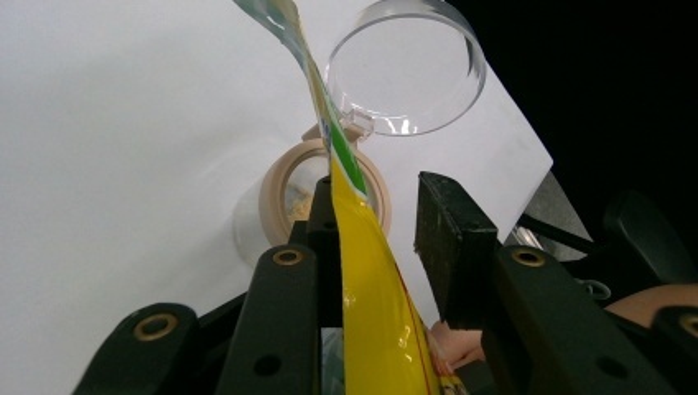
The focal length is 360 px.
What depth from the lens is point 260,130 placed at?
294 mm

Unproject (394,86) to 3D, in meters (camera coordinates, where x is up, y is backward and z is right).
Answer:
(0.062, -0.200, 0.025)

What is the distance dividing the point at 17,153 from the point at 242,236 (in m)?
0.143

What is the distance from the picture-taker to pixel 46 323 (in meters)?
0.203

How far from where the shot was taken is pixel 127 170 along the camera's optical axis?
0.240 m

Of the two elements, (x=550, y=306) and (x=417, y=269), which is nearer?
(x=550, y=306)

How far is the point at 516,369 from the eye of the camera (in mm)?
69

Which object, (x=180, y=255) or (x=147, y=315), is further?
(x=180, y=255)

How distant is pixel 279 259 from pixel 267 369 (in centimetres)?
2.7

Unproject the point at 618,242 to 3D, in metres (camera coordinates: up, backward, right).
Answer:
(-0.047, -0.373, 0.283)

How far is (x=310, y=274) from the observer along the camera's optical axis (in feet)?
0.231

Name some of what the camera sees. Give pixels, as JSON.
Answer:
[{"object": "bag", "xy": [371, 272]}]

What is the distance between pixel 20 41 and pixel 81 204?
11.2 centimetres

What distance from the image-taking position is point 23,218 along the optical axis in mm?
208

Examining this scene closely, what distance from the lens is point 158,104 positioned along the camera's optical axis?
25.9 centimetres

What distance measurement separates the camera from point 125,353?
5.4 cm

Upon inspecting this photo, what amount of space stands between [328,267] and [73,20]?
28.1 centimetres

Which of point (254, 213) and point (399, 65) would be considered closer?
point (399, 65)
